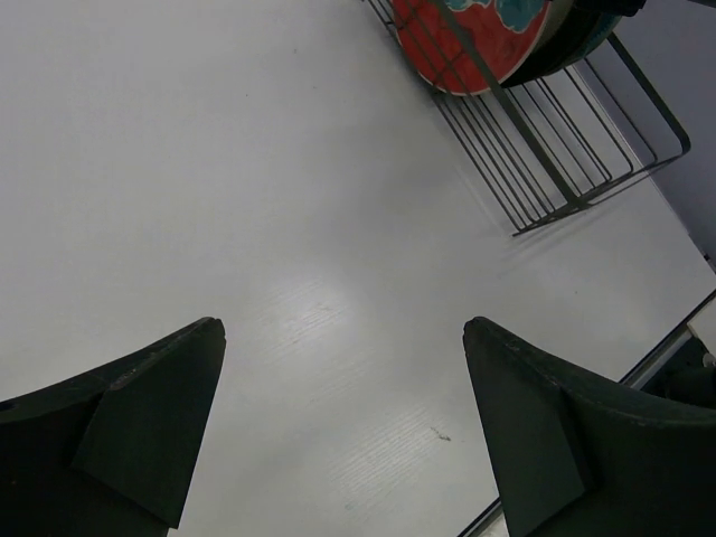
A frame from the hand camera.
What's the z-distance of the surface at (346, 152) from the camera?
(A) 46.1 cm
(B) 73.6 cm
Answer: A
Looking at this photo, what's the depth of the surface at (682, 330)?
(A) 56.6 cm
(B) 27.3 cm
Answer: A
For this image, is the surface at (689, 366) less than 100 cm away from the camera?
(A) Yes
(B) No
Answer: A
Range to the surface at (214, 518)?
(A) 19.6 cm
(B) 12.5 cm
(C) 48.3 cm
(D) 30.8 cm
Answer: D
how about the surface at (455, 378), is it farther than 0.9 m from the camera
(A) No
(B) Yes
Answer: A
